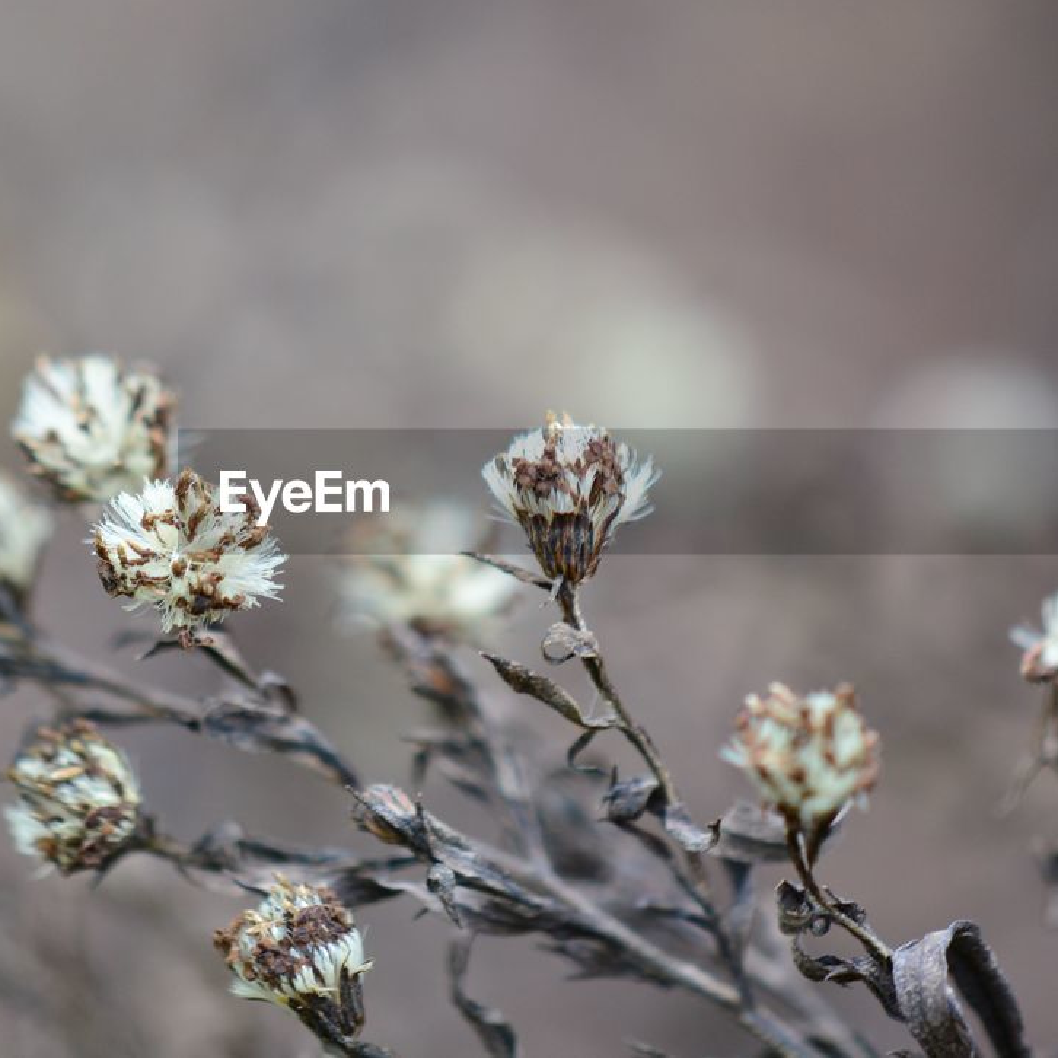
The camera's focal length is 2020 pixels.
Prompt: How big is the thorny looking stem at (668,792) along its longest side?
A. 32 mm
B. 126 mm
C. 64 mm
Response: A.

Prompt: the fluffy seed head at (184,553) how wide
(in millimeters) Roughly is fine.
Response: 13 mm

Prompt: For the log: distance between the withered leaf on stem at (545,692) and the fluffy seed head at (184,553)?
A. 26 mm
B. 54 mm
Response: A.

